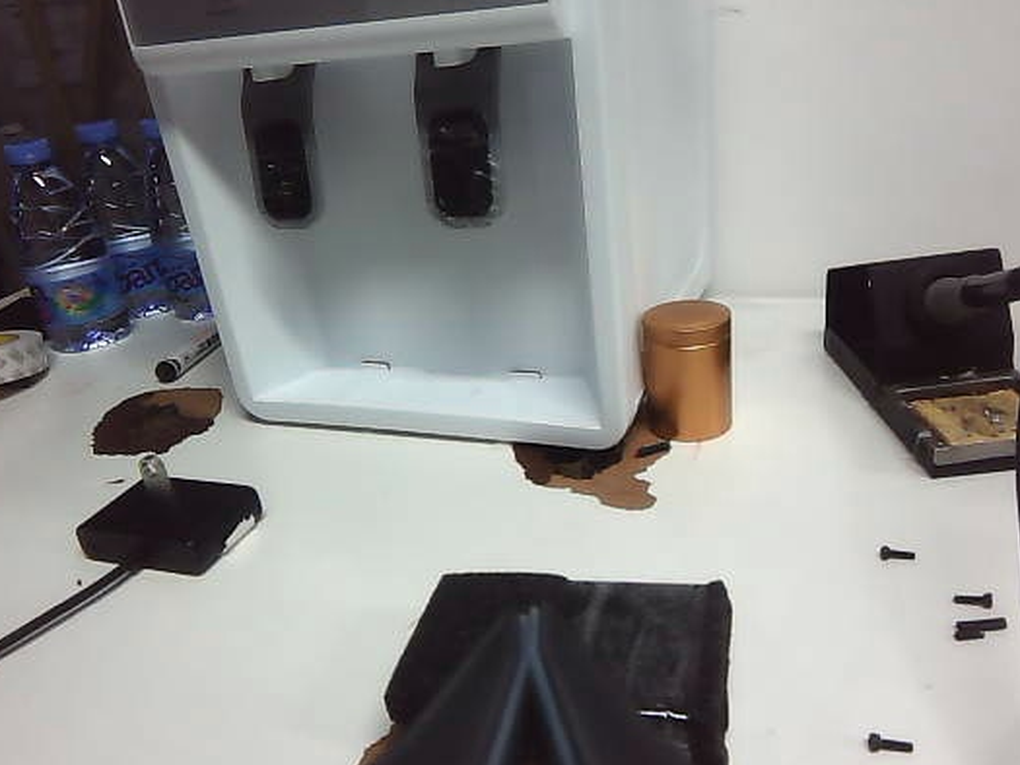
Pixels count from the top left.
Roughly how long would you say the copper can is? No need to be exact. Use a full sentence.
The maximum extent of the copper can is roughly 7 centimetres.
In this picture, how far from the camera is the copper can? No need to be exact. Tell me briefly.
The scene depth at the copper can is 45 centimetres.
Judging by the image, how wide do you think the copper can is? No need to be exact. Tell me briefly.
The estimated width of the copper can is 4 centimetres.
